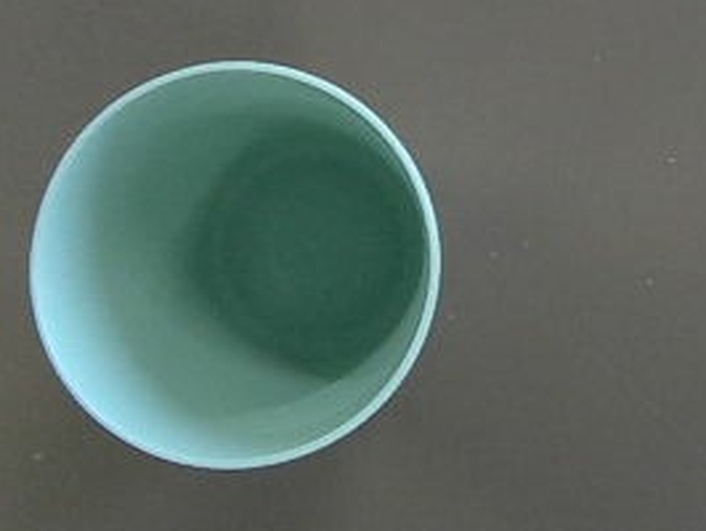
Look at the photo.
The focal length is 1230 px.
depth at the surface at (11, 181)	33 centimetres
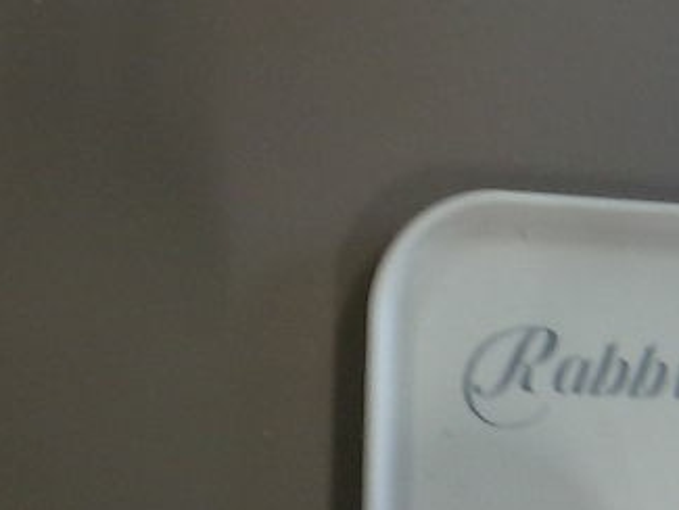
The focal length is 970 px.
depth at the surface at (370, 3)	27 centimetres
